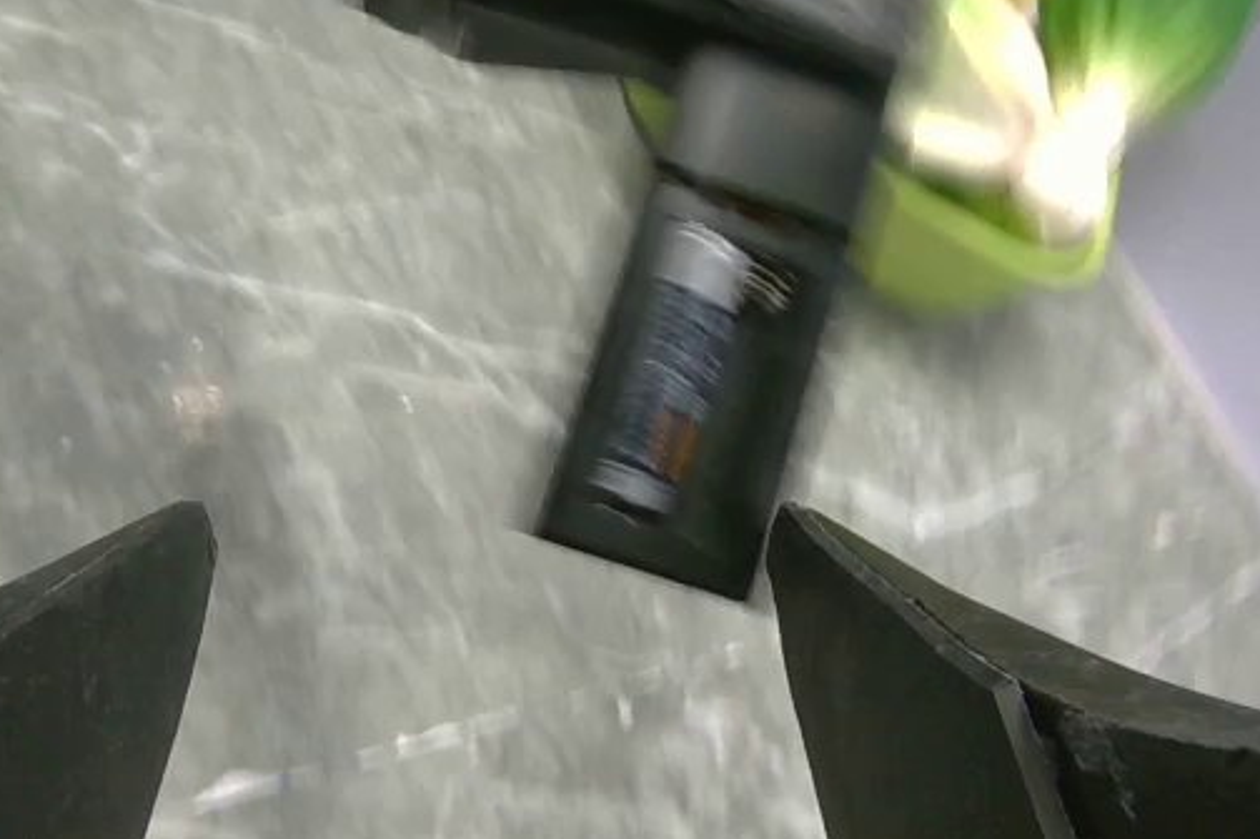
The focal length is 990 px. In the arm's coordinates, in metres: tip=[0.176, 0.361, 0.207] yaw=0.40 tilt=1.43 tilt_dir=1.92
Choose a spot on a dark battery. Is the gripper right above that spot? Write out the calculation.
Dark battery: at (690, 326)
Going straight down, the gripper lands at: (277, 769)
Error right in the picture ≈ 0.024 m
Error up in the picture ≈ 0.029 m
Picture right, in the arm's axes = (cos(yaw), sin(yaw)) = (cos(0.40), sin(0.40)) = (0.921, 0.389)
Picture up, in the arm's axes = (-sin(yaw), cos(yaw)) = (-0.389, 0.921)
Move = error right × picture right + error up × picture up = 0.024 × (0.921, 0.389) + 0.029 × (-0.389, 0.921) = (0.011, 0.036) m
New position = tip + move = (0.176, 0.361) + (0.011, 0.036) = (0.187, 0.397) m
Distance to move = √(0.011² + 0.036²) = 0.038 m
Lined up (within 0.02 m)? 0.038 ≥ 0.02, so no
